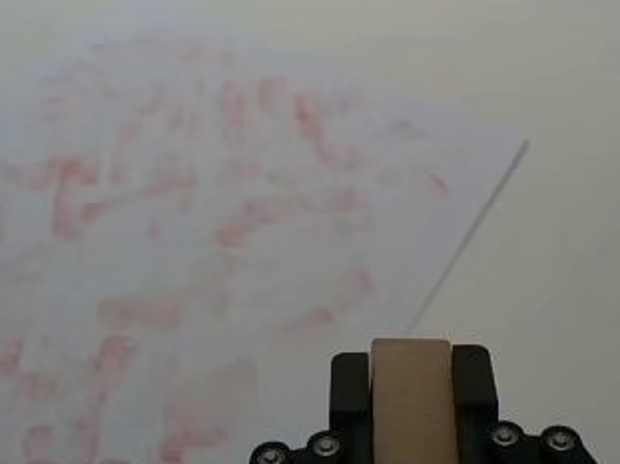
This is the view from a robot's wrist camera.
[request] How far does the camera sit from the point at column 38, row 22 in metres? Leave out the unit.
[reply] 0.379
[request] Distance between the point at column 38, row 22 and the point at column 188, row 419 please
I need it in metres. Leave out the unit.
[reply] 0.225
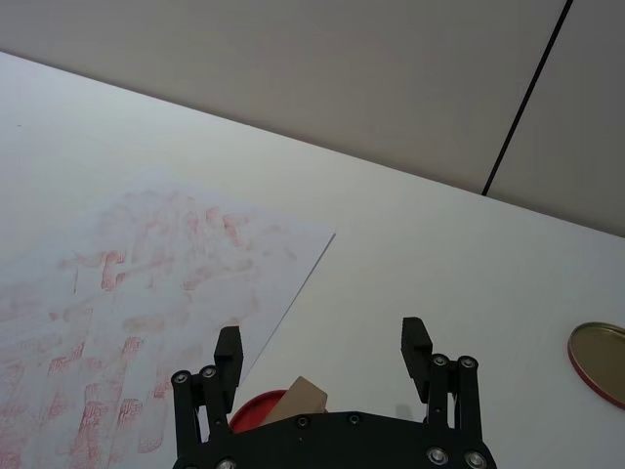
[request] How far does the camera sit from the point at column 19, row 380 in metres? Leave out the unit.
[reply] 0.225
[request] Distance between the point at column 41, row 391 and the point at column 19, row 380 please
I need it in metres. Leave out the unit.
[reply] 0.016
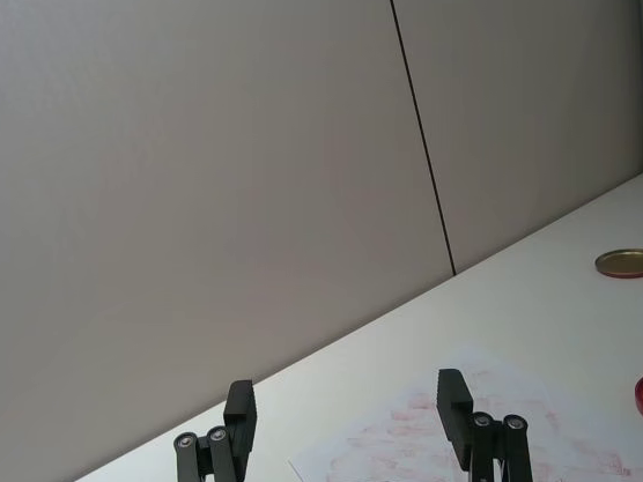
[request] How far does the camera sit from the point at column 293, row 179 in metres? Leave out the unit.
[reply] 0.509
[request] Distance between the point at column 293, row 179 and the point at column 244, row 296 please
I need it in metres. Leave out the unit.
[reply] 0.141
